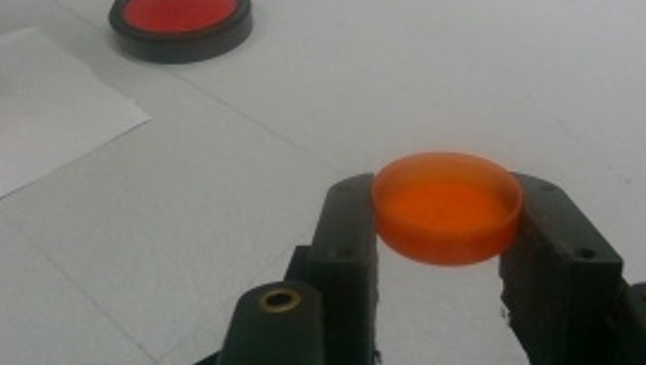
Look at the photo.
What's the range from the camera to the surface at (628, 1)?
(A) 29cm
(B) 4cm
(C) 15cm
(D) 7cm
A
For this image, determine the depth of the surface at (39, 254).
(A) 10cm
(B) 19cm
B
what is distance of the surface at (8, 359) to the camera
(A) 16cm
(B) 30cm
A
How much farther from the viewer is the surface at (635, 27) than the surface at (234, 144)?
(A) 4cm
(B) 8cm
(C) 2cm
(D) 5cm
D
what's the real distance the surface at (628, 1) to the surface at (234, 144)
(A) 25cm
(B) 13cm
A
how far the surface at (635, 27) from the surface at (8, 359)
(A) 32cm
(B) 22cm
A
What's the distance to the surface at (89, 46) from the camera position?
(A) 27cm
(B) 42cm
A
